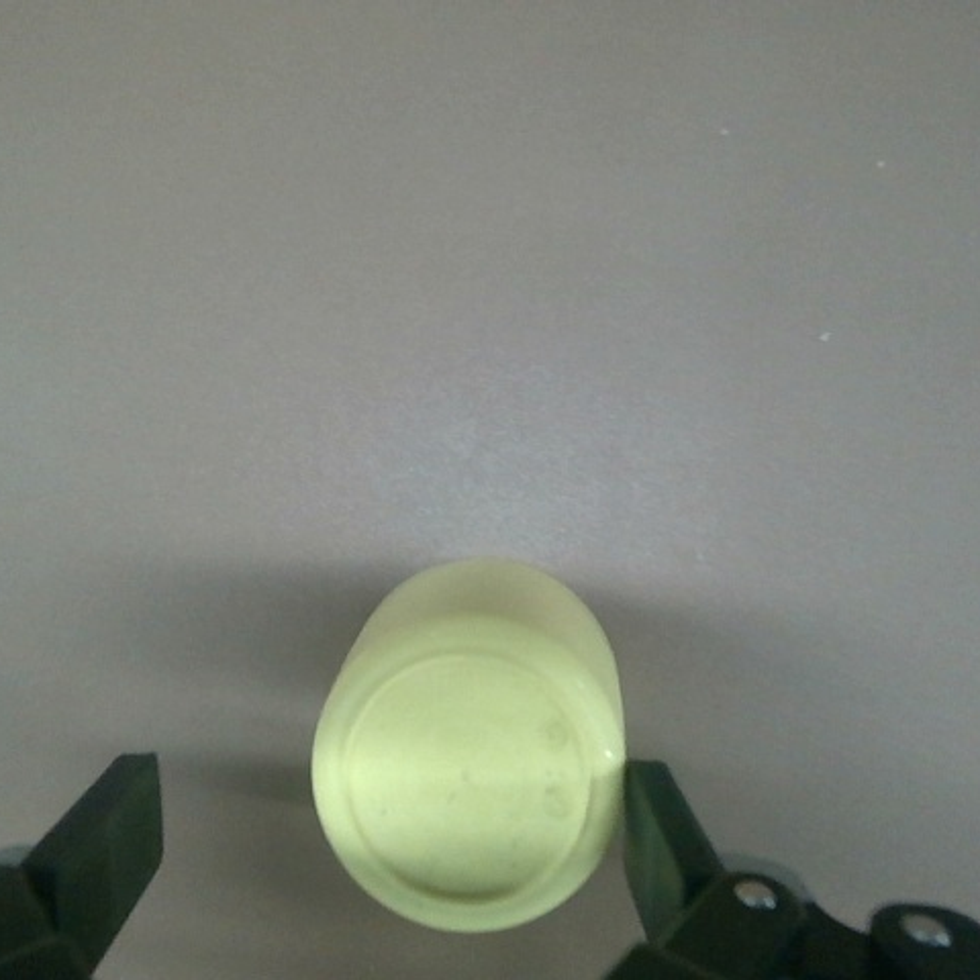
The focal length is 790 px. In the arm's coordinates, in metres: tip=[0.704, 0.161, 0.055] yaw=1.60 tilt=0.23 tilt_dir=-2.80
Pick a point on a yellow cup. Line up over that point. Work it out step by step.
Yellow cup: at (476, 768)
Where the gripper would land: (400, 780)
Offset right in the picture ≈ 0.017 m
Offset up in the picture ≈ 0.008 m
Picture right, in the arm's axes = (cos(yaw), sin(yaw)) = (cos(1.60), sin(1.60)) = (-0.029, 1.000)
Picture up, in the arm's axes = (-sin(yaw), cos(yaw)) = (-1.000, -0.029)
Move = offset right · picture right + offset up · picture up = 0.017 · (-0.029, 1.000) + 0.008 · (-1.000, -0.029) = (-0.008, 0.017) m
Target = tip + move = (0.704, 0.161) + (-0.008, 0.017) = (0.696, 0.178) m
Distance to move = √((-0.008)² + 0.017²) = 0.019 m
Lined up already (within 0.02 m)? 0.019 < 0.02, so yes
